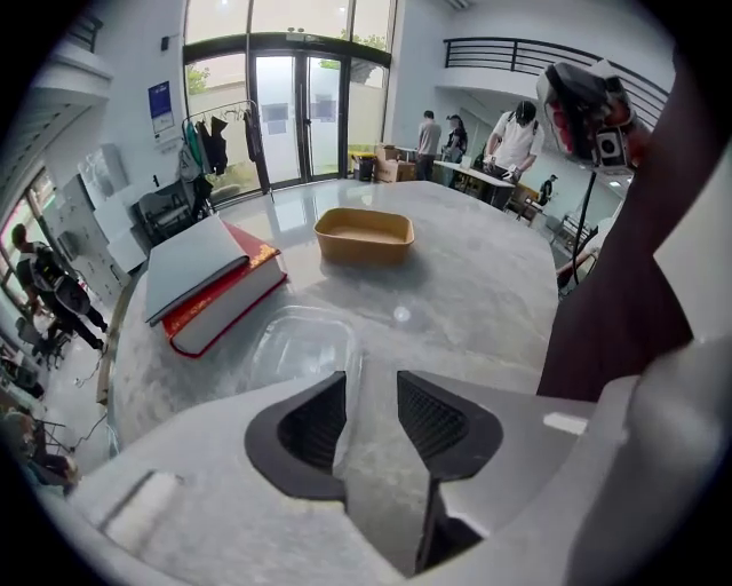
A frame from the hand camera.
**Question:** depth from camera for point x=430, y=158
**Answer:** About 2.786 m.

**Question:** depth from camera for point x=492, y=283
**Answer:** About 0.283 m.

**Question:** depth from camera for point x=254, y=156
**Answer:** About 1.694 m.

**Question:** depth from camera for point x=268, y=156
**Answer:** About 2.178 m.

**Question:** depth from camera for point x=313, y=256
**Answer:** About 0.289 m.

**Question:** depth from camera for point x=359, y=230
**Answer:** About 0.342 m.

